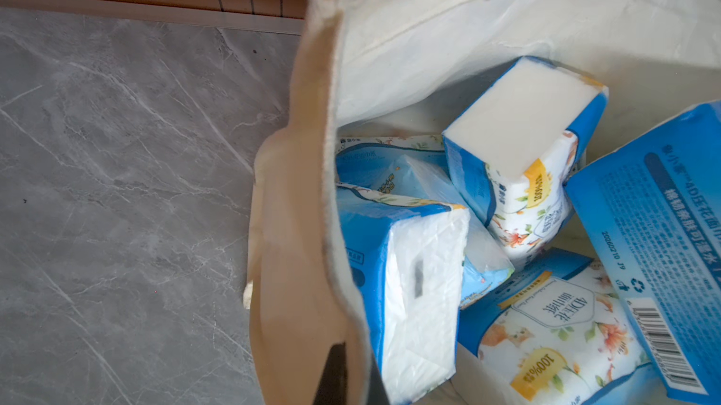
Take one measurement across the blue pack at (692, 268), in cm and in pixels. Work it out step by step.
Real size ~ 15.6 cm
Edges: (692, 108), (692, 401)
Apparent size = 401 - 108 = 293 px
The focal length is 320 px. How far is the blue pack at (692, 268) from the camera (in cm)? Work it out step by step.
Depth = focal length * real size / apparent size = 320 * 15.6 / 293 = 17.0 cm
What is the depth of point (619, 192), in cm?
18.9
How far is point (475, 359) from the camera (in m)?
0.209
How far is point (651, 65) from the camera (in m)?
0.185
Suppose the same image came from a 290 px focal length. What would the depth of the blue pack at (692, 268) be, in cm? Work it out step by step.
Depth = focal length * real size / apparent size = 290 * 15.6 / 293 = 15.4 cm
